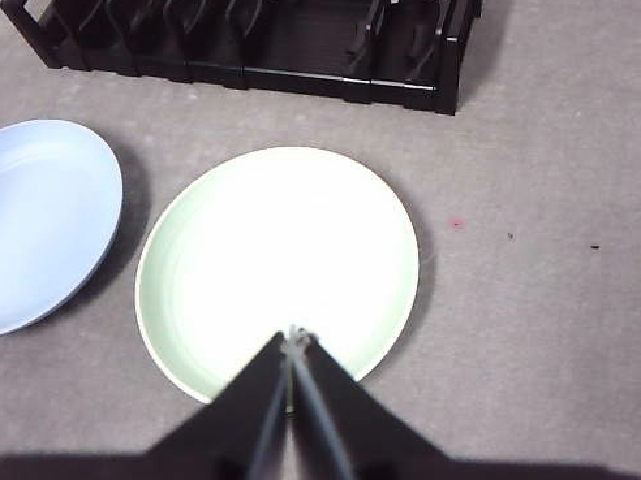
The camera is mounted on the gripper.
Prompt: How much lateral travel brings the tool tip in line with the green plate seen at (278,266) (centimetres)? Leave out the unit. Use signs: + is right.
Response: -1.4

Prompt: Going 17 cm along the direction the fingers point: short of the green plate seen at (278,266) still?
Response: Yes.

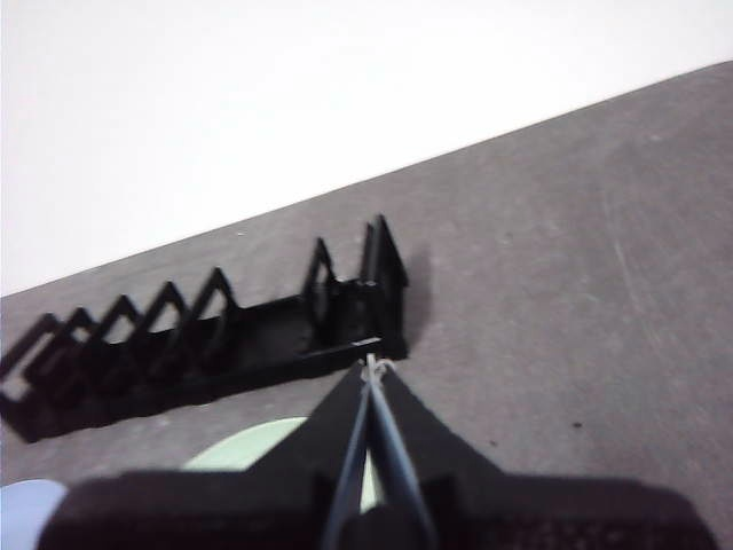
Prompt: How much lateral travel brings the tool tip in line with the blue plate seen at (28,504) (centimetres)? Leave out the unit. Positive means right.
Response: -27.8

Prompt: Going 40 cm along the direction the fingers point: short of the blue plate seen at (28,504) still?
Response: No.

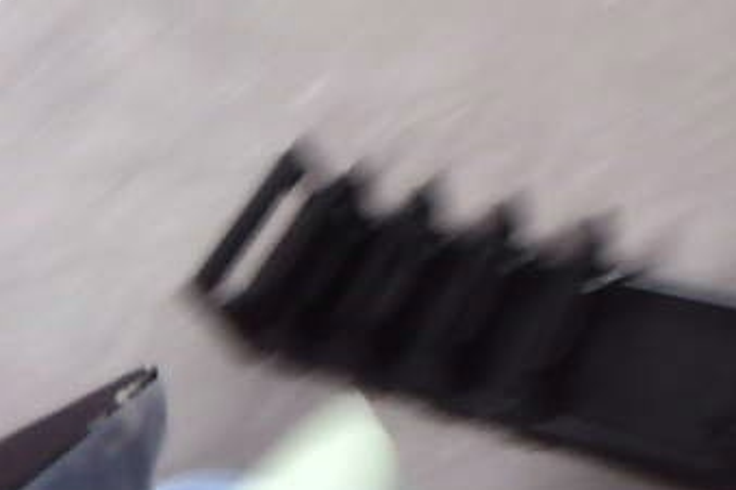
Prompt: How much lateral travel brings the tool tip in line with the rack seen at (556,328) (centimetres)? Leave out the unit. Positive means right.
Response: 4.0

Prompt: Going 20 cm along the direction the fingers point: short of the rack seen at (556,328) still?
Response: Yes.

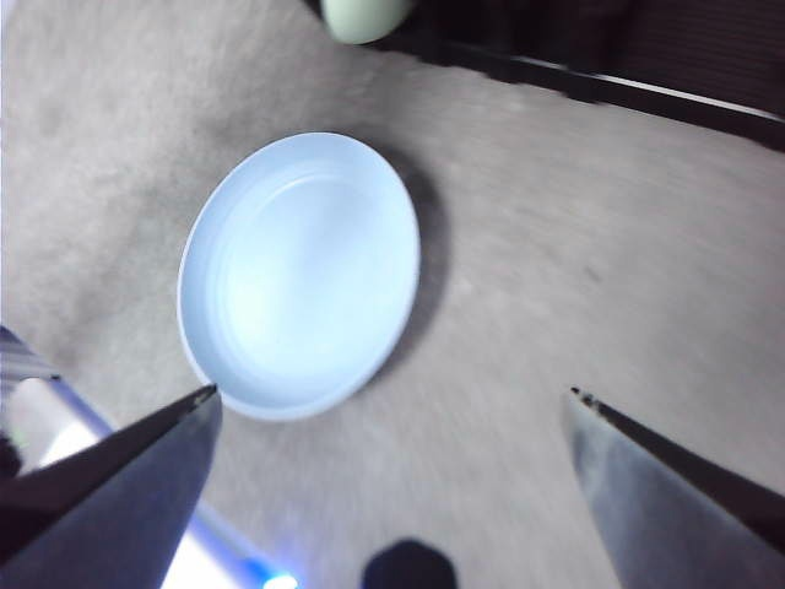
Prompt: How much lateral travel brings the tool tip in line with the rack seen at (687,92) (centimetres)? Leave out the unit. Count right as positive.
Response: 15.2

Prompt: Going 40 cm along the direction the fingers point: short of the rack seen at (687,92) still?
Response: No.

